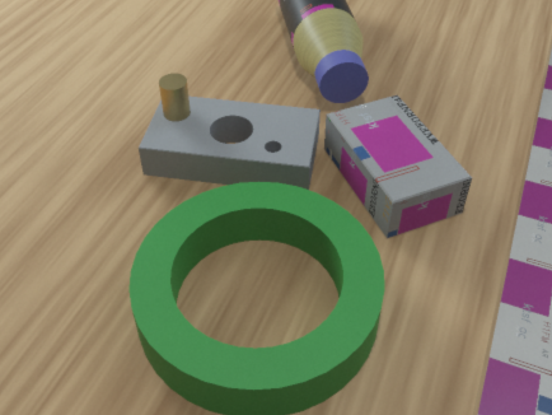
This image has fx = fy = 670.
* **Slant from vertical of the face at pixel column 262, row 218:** 0 deg
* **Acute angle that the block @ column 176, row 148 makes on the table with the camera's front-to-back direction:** 81 deg
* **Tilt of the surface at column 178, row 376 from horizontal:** 89 deg
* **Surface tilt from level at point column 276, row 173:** 90 deg
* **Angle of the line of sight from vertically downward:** 43 deg
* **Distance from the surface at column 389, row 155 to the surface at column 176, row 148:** 0.11 metres
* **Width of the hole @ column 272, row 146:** 0.01 metres
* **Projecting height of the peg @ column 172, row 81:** 0.02 metres
